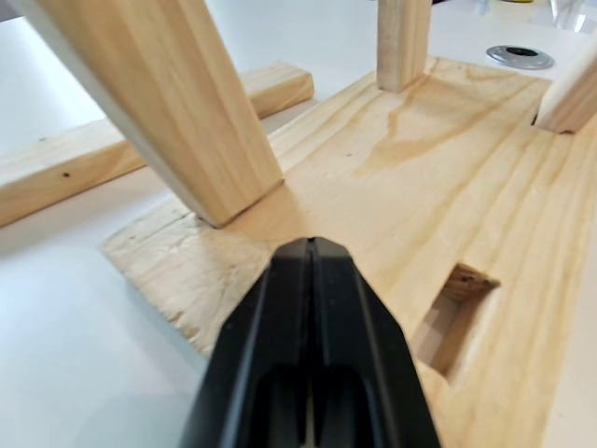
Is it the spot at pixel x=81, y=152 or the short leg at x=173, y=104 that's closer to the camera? The short leg at x=173, y=104.
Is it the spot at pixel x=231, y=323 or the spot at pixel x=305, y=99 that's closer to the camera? The spot at pixel x=231, y=323.
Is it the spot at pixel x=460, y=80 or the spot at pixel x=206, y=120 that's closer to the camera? The spot at pixel x=206, y=120.
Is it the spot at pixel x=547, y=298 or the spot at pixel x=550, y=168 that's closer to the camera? The spot at pixel x=547, y=298.
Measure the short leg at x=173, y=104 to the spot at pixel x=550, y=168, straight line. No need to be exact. About 16 cm.
